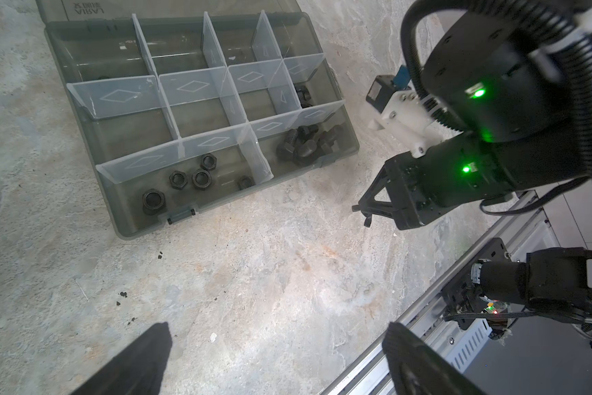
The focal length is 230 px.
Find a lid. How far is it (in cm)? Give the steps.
Pixel: (66, 1)
Edge pixels: (37, 3), (297, 3)
Apparent size = 297 − 37 = 260 px
Physical size ≈ 29.5 cm
Distance from the camera = focal length × physical size / apparent size = 230 × 29.5 / 260 = 26.1 cm
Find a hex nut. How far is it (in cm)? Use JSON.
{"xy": [207, 162], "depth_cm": 27.9}
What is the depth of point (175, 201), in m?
0.261
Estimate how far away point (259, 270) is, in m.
0.283
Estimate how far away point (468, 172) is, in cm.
19.2
